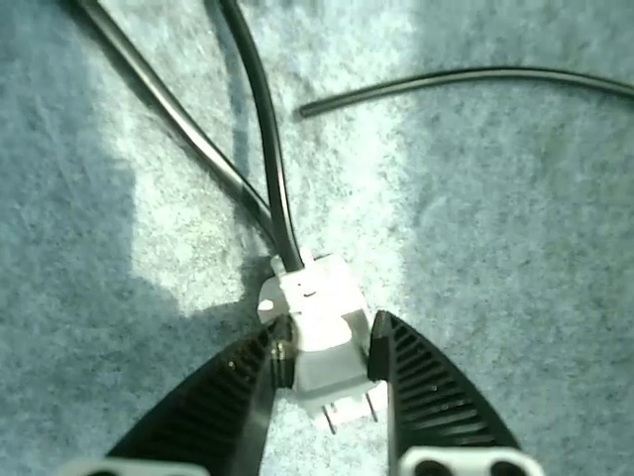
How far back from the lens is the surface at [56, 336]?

The camera is 14.3 centimeters from the surface at [56, 336].

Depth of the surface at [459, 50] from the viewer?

I'd say 12.3 centimeters.

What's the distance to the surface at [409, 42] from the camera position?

The depth is 12.1 centimeters.

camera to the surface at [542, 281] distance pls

About 15.4 centimeters.

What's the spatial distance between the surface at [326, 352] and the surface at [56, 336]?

It's about 8.9 centimeters.

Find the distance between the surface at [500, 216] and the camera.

It's 14.3 centimeters away.

